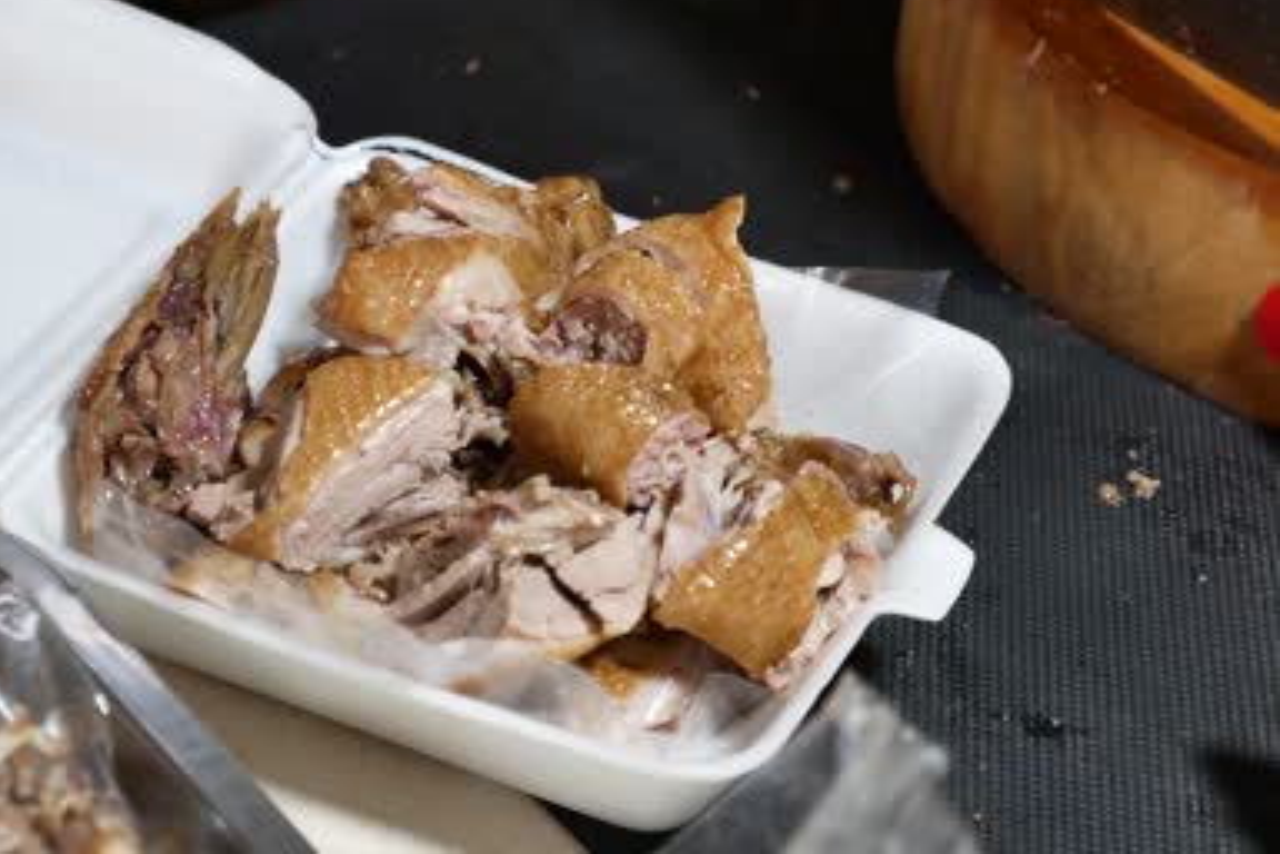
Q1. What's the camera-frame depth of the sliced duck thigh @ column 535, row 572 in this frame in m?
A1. It's about 0.616 m away.

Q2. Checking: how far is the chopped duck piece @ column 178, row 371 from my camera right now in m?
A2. Maybe 0.659 m.

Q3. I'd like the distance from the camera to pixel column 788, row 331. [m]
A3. Close to 0.702 m.

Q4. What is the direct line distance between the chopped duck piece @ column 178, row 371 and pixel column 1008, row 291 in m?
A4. Approximately 0.243 m.

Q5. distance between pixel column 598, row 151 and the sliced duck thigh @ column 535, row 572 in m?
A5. Around 0.257 m.

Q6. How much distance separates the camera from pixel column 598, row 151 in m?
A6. 0.851 m, roughly.

